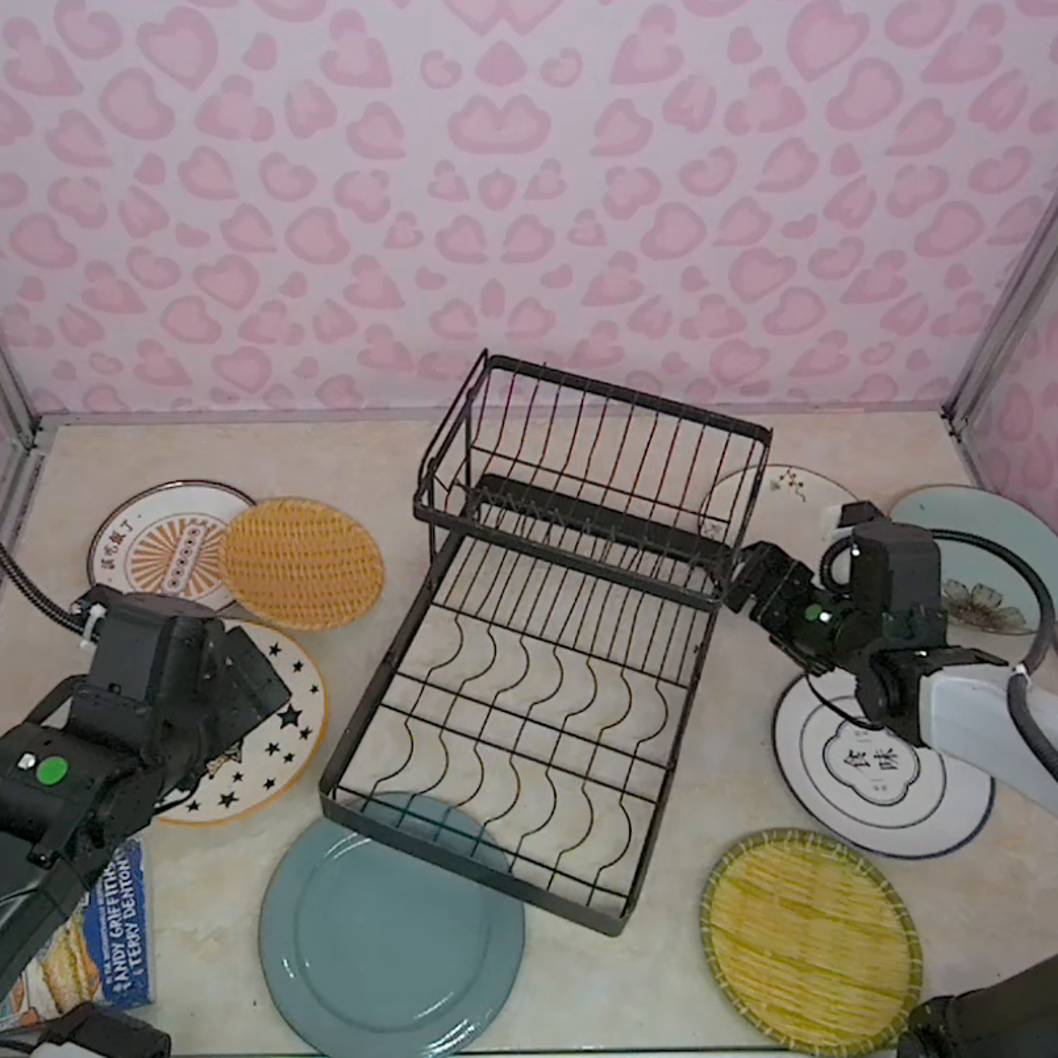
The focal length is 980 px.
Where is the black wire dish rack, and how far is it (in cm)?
(524, 732), 93.3 cm
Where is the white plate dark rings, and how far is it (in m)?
(882, 791), 0.914 m
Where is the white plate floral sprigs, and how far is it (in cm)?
(791, 508), 88.9 cm
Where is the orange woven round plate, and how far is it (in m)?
(298, 563), 1.065 m
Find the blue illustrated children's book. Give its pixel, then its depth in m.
(95, 952), 0.807 m
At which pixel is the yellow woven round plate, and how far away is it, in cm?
(815, 946), 82.6 cm
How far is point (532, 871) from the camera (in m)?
0.853
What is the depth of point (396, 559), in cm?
109.6
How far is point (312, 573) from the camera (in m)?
1.066
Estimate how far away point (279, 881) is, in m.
0.859
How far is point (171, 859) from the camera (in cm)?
88.1
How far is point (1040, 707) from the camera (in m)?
0.584
